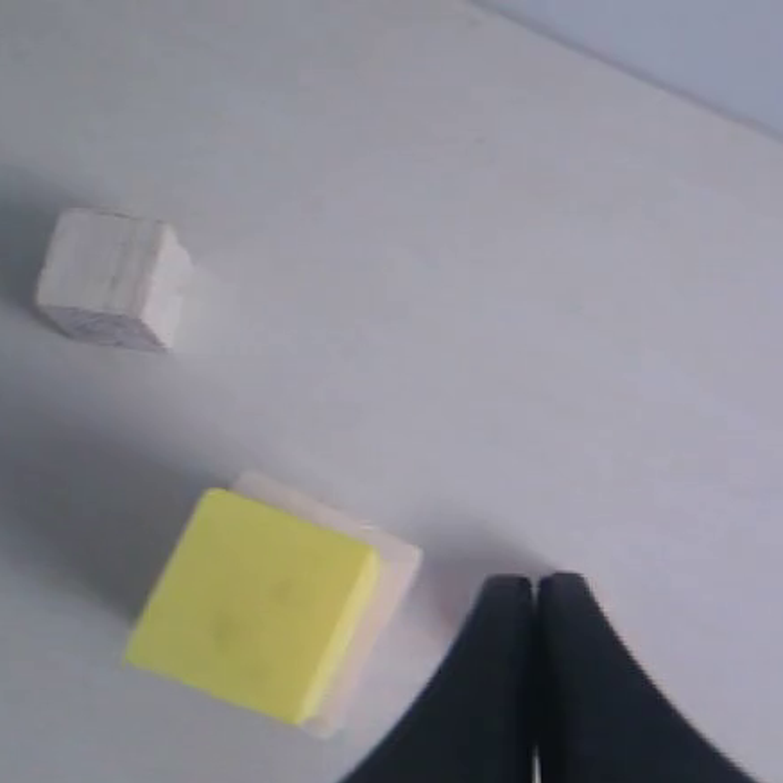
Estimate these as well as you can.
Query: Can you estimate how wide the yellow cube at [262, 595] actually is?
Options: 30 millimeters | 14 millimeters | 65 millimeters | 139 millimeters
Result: 65 millimeters
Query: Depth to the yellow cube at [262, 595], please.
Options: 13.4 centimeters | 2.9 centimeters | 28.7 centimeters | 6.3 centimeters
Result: 28.7 centimeters
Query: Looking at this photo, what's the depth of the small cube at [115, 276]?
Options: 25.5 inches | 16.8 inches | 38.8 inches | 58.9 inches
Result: 16.8 inches
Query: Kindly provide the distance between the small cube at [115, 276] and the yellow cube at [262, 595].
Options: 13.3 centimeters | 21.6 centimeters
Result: 21.6 centimeters
